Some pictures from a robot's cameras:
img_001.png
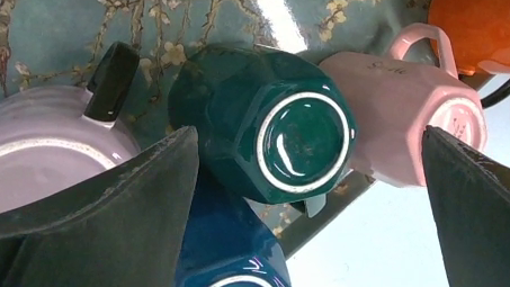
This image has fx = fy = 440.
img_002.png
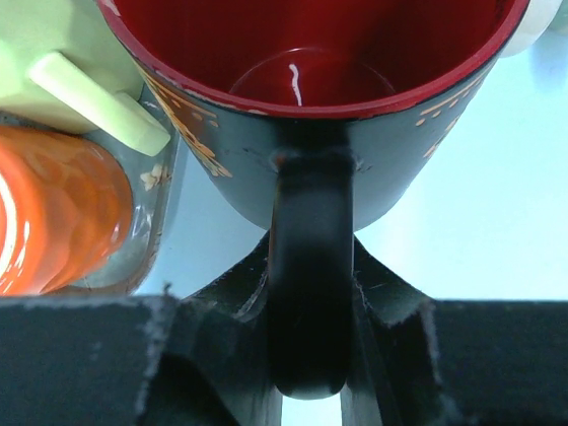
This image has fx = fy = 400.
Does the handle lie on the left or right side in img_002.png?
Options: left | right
left
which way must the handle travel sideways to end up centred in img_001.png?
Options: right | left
right
